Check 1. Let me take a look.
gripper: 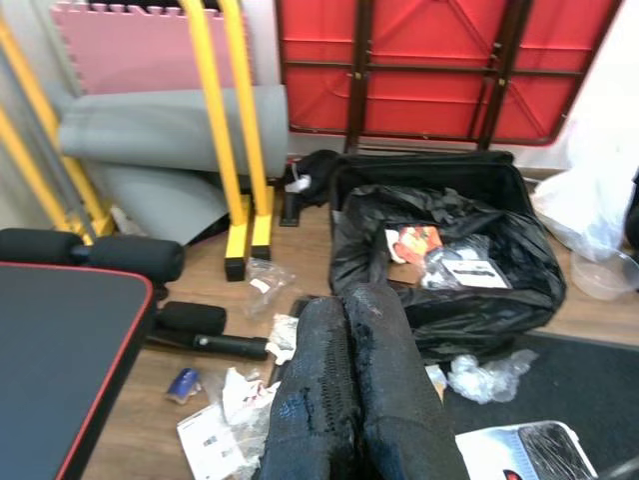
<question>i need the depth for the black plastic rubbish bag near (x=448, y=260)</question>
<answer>Looks like 97.8 cm.</answer>
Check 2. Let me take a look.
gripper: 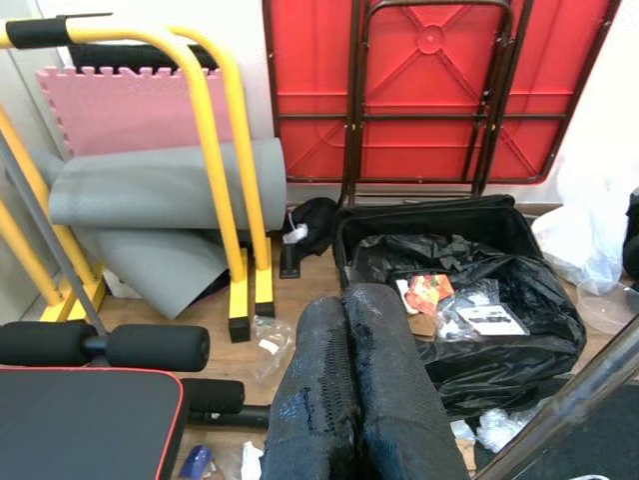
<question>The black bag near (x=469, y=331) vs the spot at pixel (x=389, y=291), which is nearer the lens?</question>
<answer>The spot at pixel (x=389, y=291) is nearer.</answer>
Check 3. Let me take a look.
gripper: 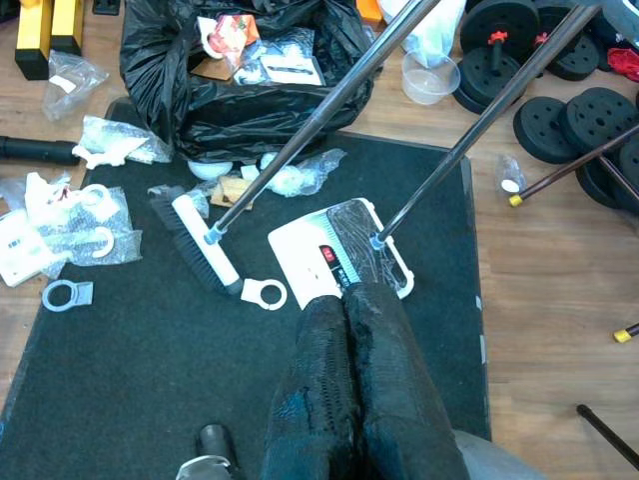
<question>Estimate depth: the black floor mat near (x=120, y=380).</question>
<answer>The depth is 75.0 cm.</answer>
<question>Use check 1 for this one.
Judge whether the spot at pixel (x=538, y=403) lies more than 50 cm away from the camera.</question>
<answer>yes</answer>
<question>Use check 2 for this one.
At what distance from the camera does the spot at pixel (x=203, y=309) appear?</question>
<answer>I'd say 116.7 cm.</answer>
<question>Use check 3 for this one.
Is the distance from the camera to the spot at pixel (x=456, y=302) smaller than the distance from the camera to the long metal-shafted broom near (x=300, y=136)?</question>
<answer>no</answer>
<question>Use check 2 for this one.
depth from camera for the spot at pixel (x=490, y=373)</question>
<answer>Close to 84.6 cm.</answer>
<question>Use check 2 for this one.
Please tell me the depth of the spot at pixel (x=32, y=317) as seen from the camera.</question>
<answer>About 114.4 cm from the camera.</answer>
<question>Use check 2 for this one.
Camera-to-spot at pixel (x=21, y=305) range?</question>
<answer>114.3 cm, roughly.</answer>
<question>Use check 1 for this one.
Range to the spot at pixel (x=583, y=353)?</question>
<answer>Approximately 95.3 cm.</answer>
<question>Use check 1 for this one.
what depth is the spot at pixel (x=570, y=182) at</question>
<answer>I'd estimate 119.1 cm.</answer>
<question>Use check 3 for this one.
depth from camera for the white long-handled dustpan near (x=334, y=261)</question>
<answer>Looks like 88.8 cm.</answer>
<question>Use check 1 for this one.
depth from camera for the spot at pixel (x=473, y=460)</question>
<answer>Somewhere near 78.1 cm.</answer>
